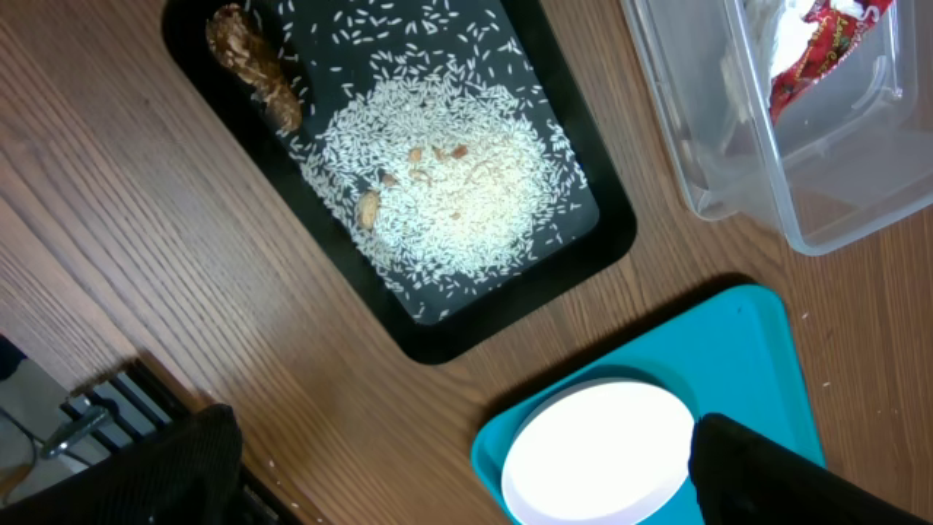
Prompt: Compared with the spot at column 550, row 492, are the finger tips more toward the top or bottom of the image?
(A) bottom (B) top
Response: B

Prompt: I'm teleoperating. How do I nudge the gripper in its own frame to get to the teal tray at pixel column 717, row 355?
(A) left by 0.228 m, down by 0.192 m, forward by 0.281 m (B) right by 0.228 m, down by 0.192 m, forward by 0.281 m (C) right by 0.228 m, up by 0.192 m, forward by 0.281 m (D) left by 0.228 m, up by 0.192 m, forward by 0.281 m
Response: B

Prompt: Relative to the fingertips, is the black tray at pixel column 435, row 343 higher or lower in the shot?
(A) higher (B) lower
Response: A

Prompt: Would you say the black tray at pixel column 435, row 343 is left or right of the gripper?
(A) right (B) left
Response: B

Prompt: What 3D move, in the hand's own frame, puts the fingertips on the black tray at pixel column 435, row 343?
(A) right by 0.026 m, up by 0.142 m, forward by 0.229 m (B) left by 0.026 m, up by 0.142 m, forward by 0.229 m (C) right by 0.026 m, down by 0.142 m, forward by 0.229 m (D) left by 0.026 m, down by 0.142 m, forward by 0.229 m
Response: D

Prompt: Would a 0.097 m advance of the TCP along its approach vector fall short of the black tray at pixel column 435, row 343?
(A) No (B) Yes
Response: B

